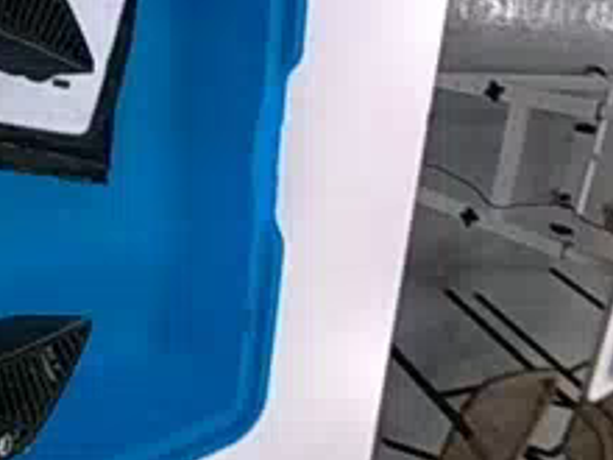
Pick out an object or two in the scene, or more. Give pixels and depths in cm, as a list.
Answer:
- single black packet [29,107]: 24.7 cm

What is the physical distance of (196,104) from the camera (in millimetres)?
305

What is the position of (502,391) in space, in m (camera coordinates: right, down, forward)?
(0.469, 0.386, 1.476)

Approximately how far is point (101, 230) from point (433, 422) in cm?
215.4

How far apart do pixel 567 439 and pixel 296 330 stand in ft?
5.754

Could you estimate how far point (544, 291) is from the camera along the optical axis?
2.423 metres

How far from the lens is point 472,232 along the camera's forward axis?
1.976m

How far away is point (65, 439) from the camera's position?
29.9cm

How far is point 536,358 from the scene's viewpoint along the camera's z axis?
98.23 inches

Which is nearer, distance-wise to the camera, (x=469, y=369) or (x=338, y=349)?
(x=338, y=349)

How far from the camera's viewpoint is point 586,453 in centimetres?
187.4

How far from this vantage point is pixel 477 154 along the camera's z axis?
5.977 ft

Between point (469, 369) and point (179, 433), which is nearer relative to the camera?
point (179, 433)

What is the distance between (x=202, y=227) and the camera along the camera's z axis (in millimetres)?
322

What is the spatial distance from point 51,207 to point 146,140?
0.058 metres

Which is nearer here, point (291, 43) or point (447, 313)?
point (291, 43)

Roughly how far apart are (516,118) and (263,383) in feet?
3.376

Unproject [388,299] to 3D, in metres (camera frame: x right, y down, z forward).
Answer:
(0.068, 0.057, 0.506)
